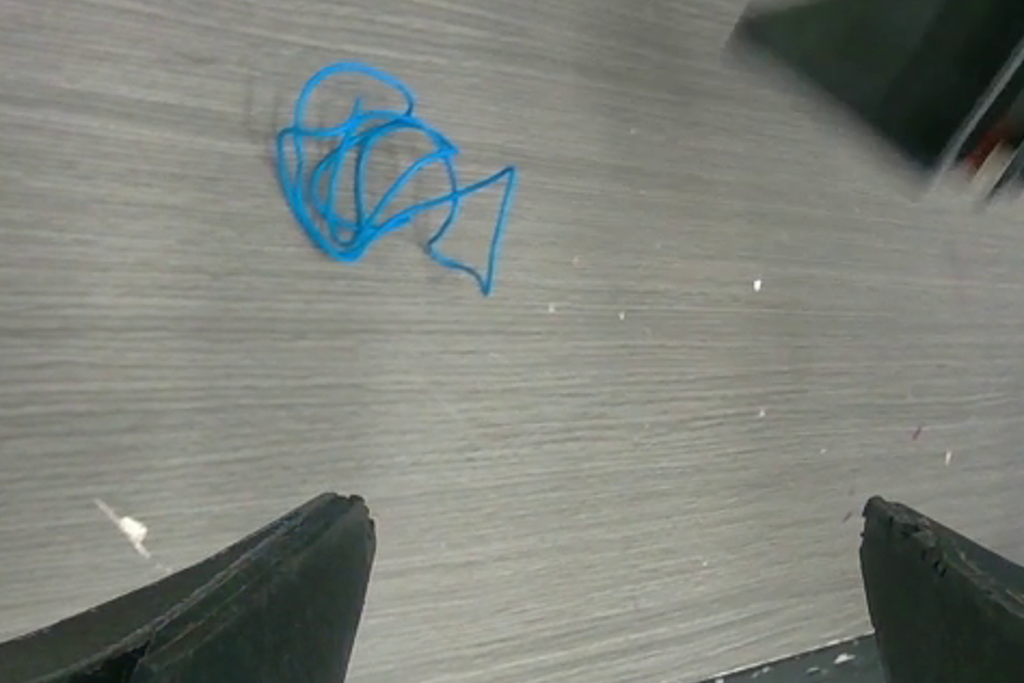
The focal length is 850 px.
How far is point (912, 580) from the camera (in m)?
0.123
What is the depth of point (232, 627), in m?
0.097
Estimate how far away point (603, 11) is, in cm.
34.4
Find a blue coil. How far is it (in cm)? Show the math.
Pixel: (340, 230)
Opposite edges: (278, 144), (511, 199)
Apparent size = sqrt((511 - 278)**2 + (199 - 144)**2) = 239 px
True size ~ 8.5 cm
Distance = focal length * true size / apparent size = 850 * 8.5 / 239 = 30.2 cm
